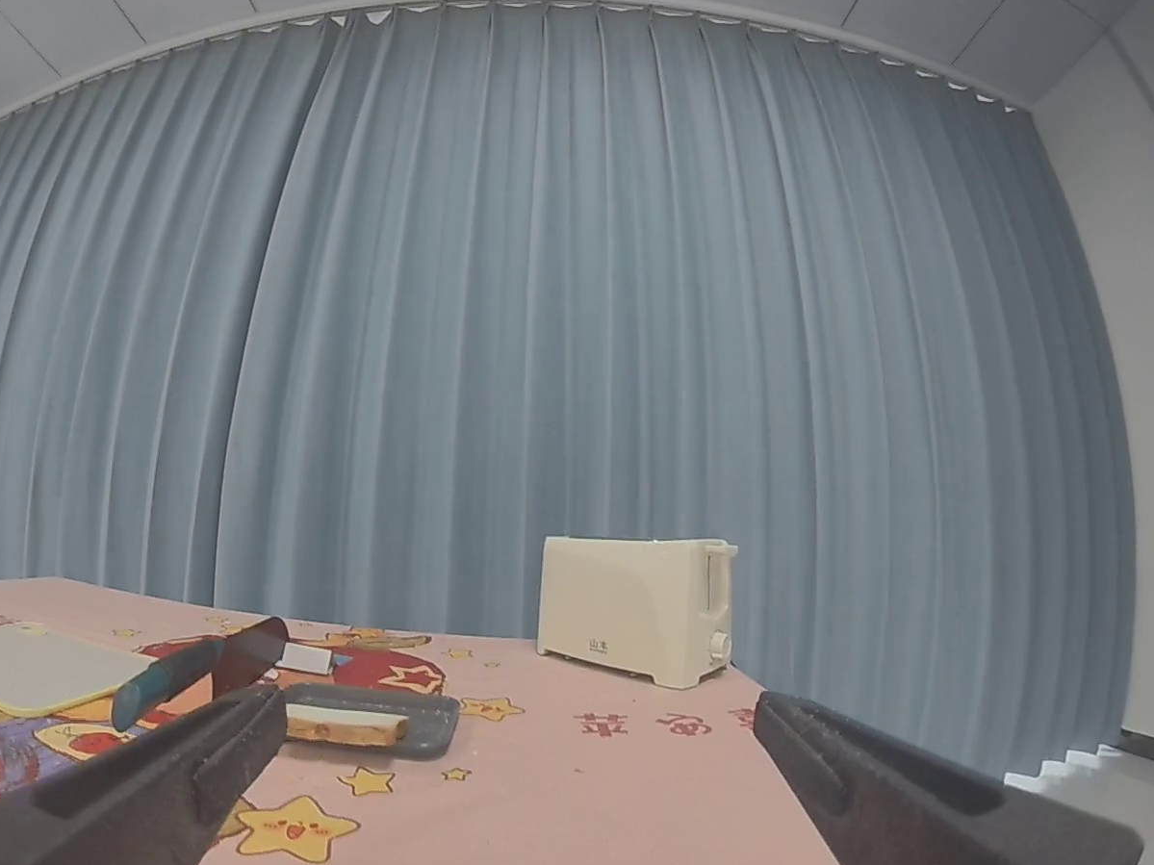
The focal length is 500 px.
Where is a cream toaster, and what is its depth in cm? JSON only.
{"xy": [617, 603], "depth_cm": 55.5}
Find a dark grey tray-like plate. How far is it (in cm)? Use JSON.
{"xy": [431, 716], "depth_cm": 37.5}
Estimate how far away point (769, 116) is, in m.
1.394
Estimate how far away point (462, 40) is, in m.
1.496
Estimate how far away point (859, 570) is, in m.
1.199
